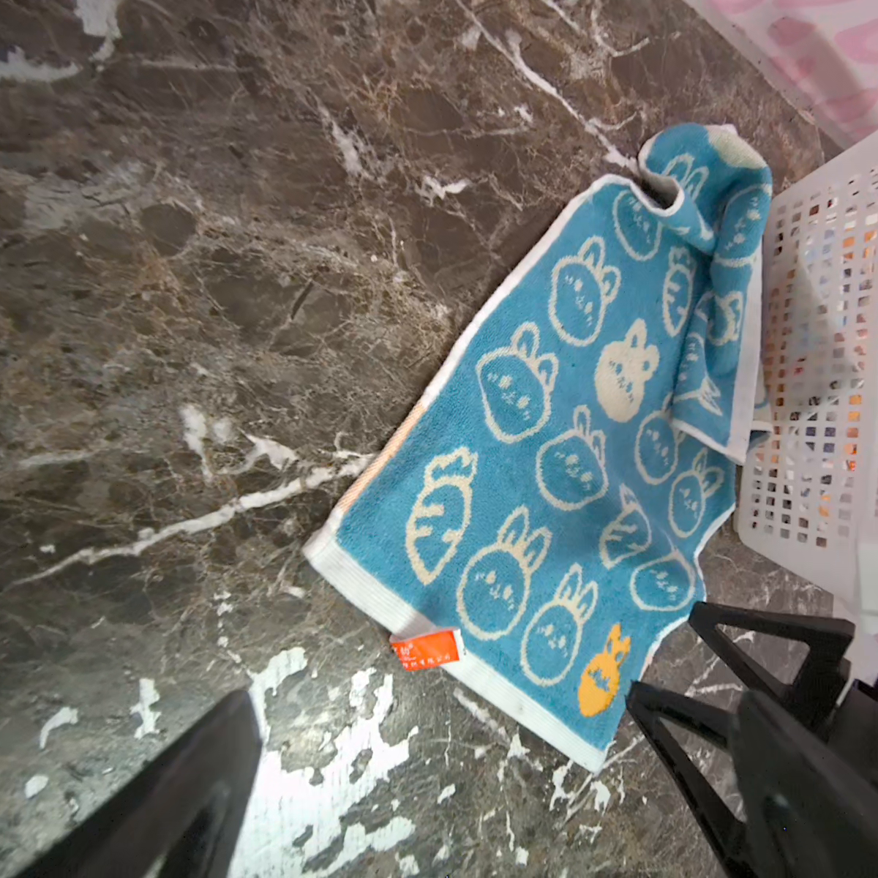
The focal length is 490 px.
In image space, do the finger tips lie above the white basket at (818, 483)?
No.

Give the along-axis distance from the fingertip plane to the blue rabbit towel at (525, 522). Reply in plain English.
Along where the gripper points, the separation between its tips and the blue rabbit towel is 0.170 m.

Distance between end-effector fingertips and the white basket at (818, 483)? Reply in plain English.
Right now, the white basket is 0.356 m from the gripper tips.

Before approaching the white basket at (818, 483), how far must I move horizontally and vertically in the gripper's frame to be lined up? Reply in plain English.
In the tool frame, pointing the fingers straight at the white basket at (818, 483) calls for a shift of 0.242 m right and 0.099 m down.

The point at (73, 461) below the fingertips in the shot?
No.

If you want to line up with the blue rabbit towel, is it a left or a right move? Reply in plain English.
To bring the tool in line with the blue rabbit towel, nudge it right.

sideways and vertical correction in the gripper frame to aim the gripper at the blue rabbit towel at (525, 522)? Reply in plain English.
The in-plane displacement from the gripper axis to the blue rabbit towel at (525, 522) amounts to 0.023 m right and 0.079 m down.

